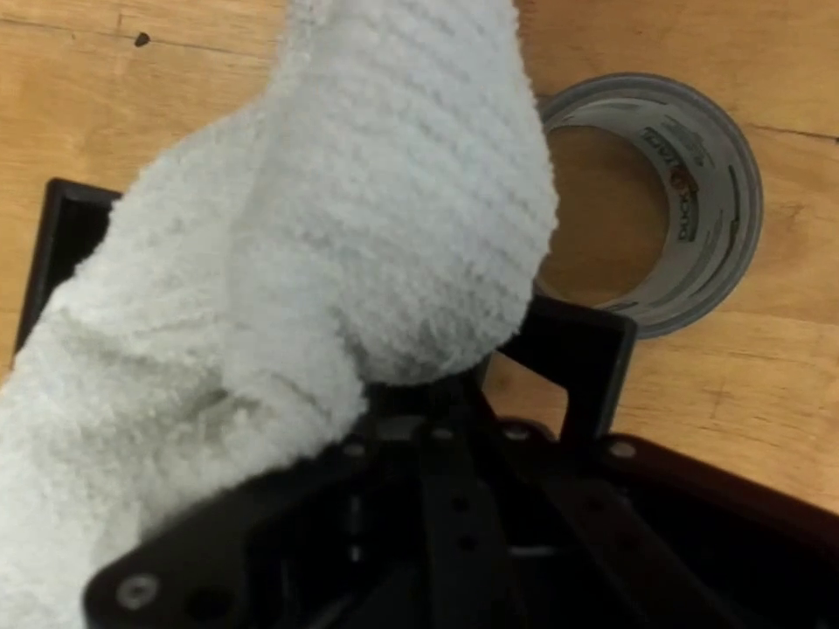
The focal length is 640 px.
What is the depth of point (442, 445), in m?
0.122
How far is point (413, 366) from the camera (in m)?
0.131
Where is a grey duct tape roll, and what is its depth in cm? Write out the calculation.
Location: (648, 107)
Opposite edges: (629, 74), (701, 317)
Size in pixels = √((701 − 629)² + (317 − 74)²) = 253 px
Physical size ≈ 8.7 cm
Depth = focal length × physical size / size in pixels = 640 × 8.7 / 253 = 22.0 cm
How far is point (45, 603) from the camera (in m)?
0.110
